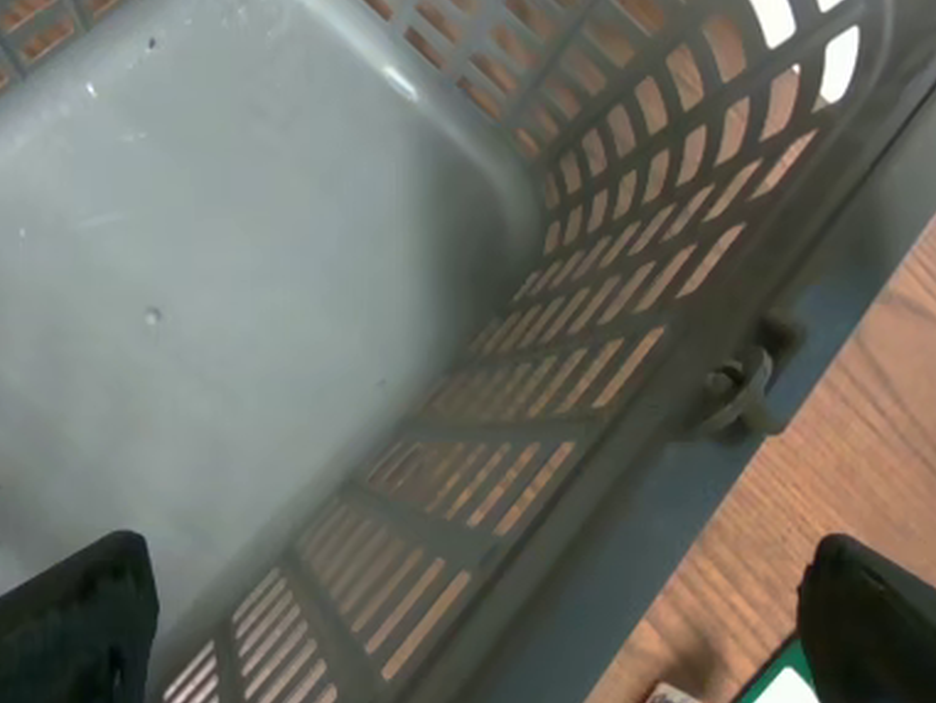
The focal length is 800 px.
[INFO] the basket at column 910, row 146 forward offset from the jaw tips along the tool axis (centimeters): 8.4
[INFO] lateral correction for the basket at column 910, row 146: right
